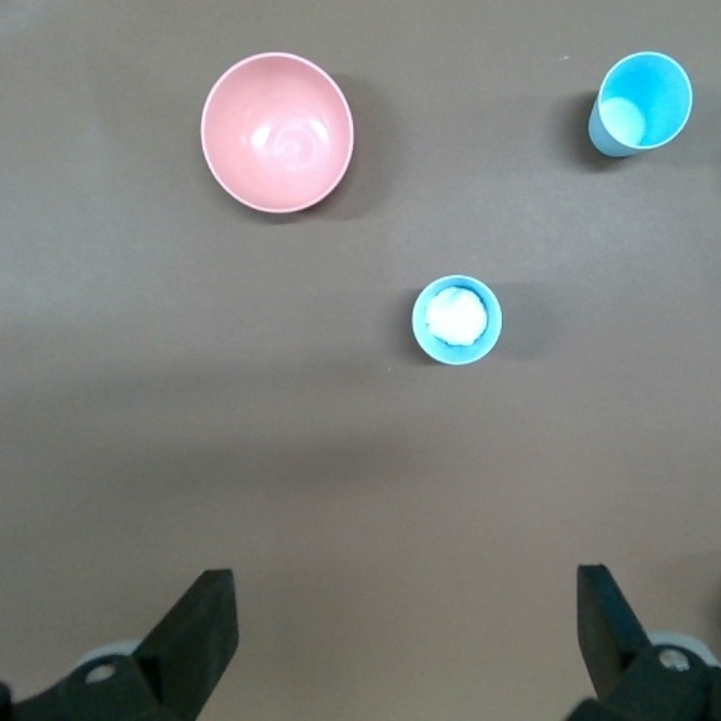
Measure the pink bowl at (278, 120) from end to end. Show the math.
Physical span ≈ 13.7 cm
Endpoints: (277, 53), (277, 212)
Span in the image = 212 - 53 = 159 px
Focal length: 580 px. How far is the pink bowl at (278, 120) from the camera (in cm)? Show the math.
Depth = focal length * physical span / span in the image = 580 * 13.7 / 159 = 50.0 cm
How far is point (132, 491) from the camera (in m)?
0.61
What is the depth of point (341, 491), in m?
0.61
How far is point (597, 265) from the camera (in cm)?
57.1
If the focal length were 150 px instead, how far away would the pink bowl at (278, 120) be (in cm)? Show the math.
Depth = focal length * physical span / span in the image = 150 * 13.7 / 159 = 12.9 cm
